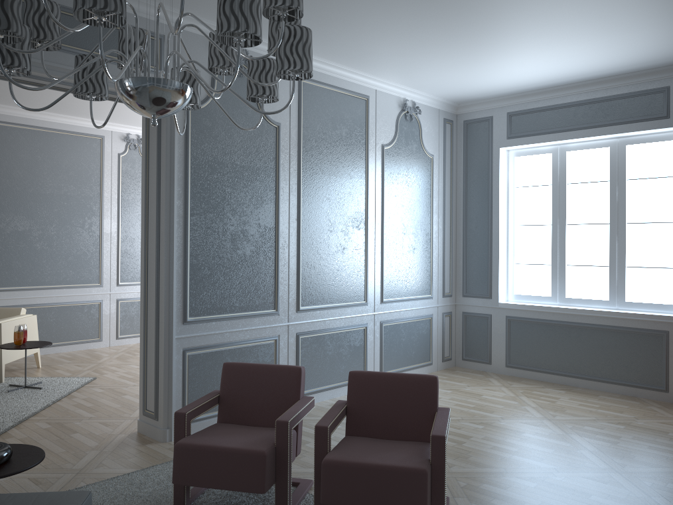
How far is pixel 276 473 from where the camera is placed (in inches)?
106

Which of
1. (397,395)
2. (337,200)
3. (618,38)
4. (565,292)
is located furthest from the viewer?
(565,292)

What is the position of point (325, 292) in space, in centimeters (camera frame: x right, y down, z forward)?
(-9, 33, 480)

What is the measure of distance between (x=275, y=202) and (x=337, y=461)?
2338mm

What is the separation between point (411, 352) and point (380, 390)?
280 cm

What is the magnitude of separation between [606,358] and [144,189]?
409 centimetres

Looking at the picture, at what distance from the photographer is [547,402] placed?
4.81m

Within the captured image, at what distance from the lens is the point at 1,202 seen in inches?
250

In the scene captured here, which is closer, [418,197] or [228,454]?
[228,454]

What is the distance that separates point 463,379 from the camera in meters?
5.60

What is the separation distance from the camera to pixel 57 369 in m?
5.93

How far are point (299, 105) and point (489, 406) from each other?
2799mm

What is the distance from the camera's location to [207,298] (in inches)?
156

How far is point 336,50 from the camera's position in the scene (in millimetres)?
4433

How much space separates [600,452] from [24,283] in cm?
592

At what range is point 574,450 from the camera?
12.1 feet

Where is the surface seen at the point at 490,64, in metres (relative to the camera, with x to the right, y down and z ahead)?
(1.25, -1.53, 4.76)

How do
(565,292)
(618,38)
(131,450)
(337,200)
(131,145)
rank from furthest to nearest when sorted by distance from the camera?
(131,145), (565,292), (337,200), (618,38), (131,450)

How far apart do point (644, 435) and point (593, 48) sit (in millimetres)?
2778

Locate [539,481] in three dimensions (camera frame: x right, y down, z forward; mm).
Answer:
(1091, 1232, 3189)

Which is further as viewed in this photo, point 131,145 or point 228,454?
point 131,145

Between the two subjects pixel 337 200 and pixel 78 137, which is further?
pixel 78 137

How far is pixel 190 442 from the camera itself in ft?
8.79
